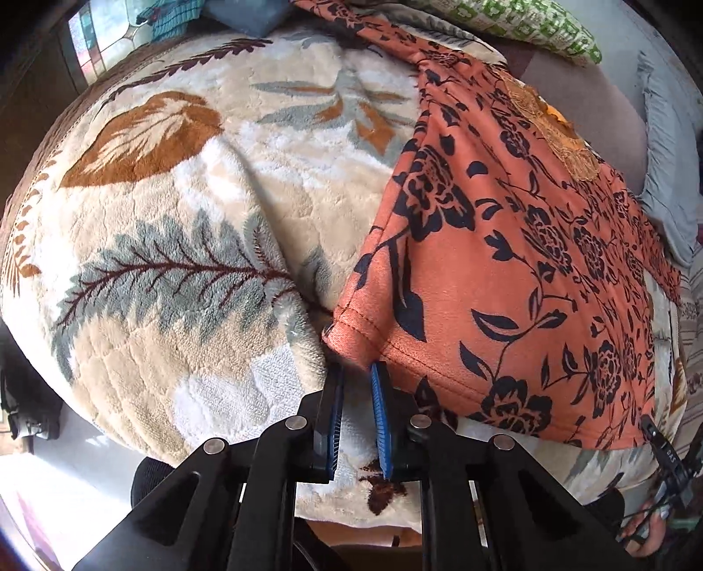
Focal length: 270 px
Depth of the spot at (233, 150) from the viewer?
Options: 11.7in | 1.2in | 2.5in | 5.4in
5.4in
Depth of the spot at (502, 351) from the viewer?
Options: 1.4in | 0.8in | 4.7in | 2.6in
4.7in
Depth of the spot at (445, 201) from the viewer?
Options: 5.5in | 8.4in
5.5in
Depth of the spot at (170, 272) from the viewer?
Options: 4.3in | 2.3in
4.3in
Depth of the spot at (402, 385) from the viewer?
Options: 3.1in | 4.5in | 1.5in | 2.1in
4.5in
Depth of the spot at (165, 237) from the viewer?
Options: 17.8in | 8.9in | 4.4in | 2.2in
4.4in
